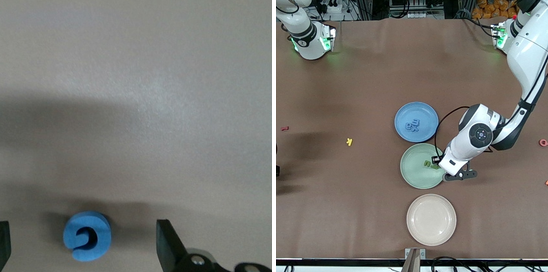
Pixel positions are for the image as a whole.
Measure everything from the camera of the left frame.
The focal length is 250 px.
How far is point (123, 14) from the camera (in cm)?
16.0
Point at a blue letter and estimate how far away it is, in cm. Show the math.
Position in the image: (87, 236)
Edge pixels: (87, 211), (87, 261)
Size in the image = 261 − 211 = 50 px
Real size ≈ 3.3 cm
Depth = focal length × real size / size in the image = 250 × 3.3 / 50 = 16.5 cm
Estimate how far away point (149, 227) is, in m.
0.17
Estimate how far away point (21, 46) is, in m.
0.16
